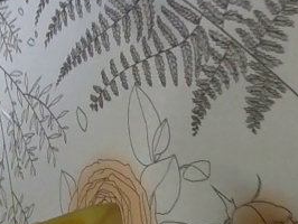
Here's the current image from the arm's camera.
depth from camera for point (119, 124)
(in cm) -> 15 centimetres
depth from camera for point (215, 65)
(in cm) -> 12 centimetres
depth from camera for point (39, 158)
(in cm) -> 18 centimetres
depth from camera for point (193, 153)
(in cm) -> 13 centimetres
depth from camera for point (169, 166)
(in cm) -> 13 centimetres
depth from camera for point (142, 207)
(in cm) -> 14 centimetres
